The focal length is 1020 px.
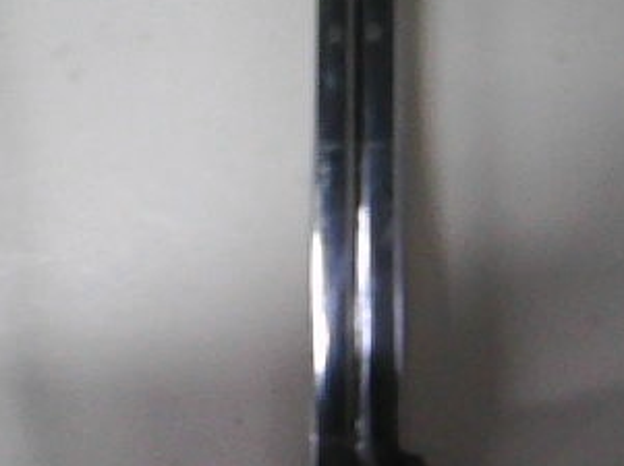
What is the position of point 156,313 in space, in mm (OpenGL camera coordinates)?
(-20, -10, -128)

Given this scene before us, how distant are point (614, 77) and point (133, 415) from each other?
0.237 feet

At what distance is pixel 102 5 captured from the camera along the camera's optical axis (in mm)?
123

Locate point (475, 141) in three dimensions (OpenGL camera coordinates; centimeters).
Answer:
(1.9, 1.1, -12.1)

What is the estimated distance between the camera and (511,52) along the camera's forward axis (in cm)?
11.9

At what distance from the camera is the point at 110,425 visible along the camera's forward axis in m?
0.132

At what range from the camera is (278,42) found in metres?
0.122

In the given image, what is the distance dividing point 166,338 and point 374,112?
3.9cm

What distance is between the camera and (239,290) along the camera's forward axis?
127 millimetres

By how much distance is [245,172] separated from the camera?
124 mm

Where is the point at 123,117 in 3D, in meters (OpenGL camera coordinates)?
(-0.023, 0.014, -0.125)

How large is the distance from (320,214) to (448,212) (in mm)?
16

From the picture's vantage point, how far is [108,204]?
12.7cm

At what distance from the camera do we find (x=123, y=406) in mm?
131

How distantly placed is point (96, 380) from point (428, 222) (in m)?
0.047

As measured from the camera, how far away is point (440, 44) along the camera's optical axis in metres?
0.120
